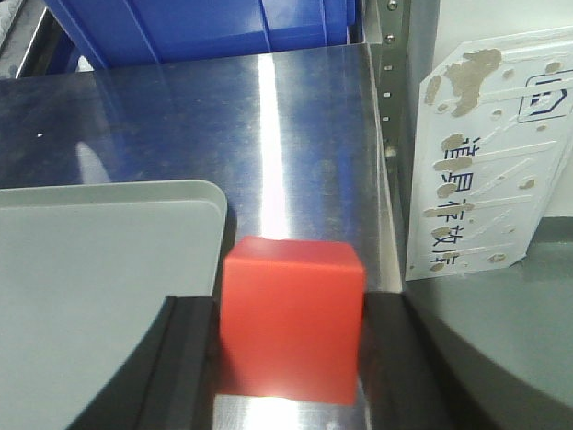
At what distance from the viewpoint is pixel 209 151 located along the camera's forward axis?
425 millimetres

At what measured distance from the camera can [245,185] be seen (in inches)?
15.44

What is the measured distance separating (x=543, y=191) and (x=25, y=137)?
0.939 m

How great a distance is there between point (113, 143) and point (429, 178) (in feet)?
2.103

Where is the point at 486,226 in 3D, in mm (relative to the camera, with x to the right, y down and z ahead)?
(448, 24, 1030)

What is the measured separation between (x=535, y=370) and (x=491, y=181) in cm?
42.8

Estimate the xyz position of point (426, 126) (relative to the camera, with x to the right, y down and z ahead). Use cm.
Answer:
(24.9, -15.8, 81.0)

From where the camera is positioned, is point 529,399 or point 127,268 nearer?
point 529,399

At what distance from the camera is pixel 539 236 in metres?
1.154

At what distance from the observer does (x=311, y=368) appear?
4.13 inches

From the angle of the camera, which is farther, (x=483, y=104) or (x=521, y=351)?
(x=521, y=351)

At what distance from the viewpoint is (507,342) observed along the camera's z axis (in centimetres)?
104.8

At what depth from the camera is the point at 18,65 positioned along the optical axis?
581 mm

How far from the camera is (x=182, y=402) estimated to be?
77 mm

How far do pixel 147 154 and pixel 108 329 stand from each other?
0.179 m

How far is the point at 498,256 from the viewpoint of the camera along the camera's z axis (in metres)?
1.123

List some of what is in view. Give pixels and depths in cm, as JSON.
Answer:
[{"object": "worn white sign", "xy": [489, 172], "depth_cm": 90.3}, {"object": "red block", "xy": [290, 314], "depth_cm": 10.3}]
